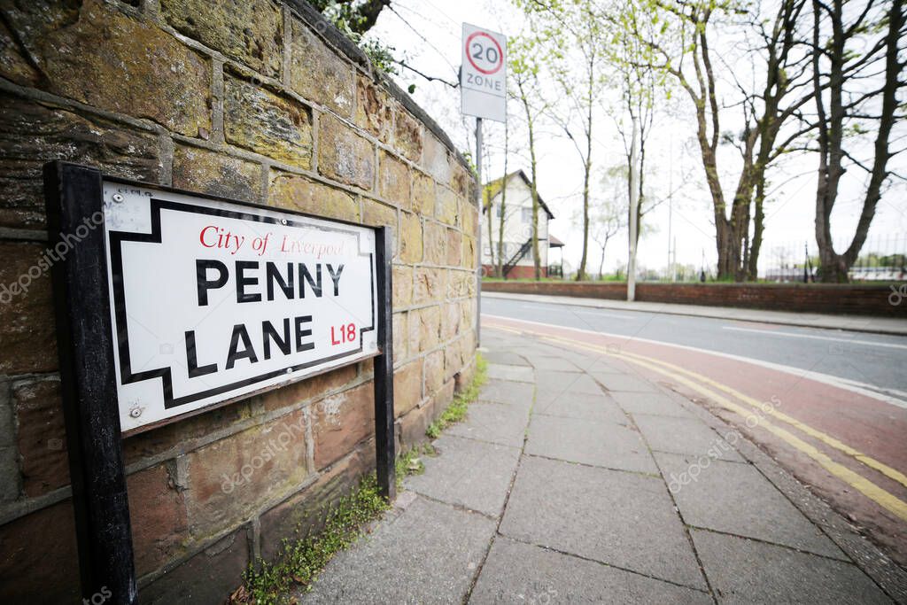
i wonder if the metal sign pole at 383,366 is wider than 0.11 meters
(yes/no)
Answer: no
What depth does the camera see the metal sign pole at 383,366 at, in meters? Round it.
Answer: 1.50 meters
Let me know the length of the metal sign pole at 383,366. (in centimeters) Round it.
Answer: 99 centimeters
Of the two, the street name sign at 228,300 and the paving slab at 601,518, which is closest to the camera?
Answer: the street name sign
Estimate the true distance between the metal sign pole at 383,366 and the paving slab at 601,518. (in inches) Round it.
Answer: 39 inches
